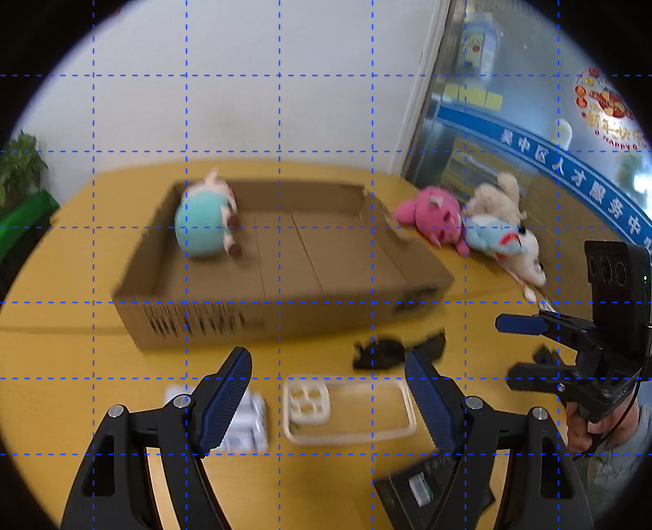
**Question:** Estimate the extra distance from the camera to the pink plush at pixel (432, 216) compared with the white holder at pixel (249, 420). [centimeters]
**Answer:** 36.5 cm

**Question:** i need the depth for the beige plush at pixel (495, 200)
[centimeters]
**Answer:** 56.1 cm

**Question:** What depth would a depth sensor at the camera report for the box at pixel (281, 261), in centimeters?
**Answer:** 40.3 cm

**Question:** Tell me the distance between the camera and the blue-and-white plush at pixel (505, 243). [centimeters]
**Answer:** 49.8 cm

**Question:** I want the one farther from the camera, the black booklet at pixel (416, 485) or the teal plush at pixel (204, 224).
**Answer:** the teal plush

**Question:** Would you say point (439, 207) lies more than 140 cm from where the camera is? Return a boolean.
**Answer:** false

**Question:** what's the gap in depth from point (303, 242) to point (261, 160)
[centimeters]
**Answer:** 37.6 cm

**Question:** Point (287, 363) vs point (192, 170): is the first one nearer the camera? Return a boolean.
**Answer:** true

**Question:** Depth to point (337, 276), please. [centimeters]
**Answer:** 40.4 cm

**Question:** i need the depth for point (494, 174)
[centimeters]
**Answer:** 69.7 cm

